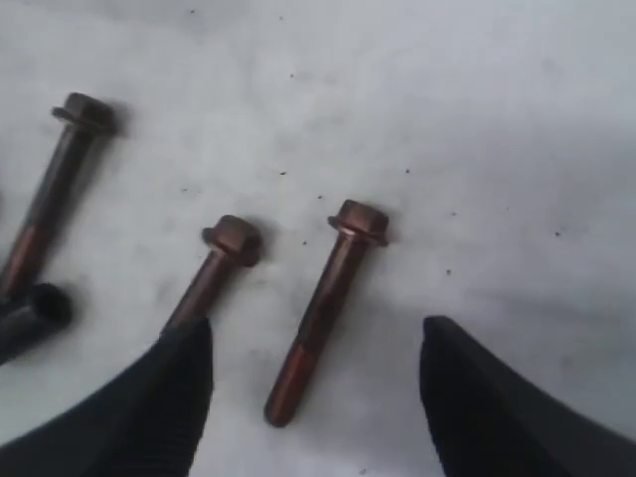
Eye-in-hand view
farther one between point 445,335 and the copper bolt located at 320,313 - The copper bolt located at 320,313.
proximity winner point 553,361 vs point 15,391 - Point 553,361.
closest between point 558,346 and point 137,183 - Point 558,346.
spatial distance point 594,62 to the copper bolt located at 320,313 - 0.117 meters.
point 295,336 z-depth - 0.158 meters.
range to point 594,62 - 0.154 meters.
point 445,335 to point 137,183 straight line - 0.122 meters.
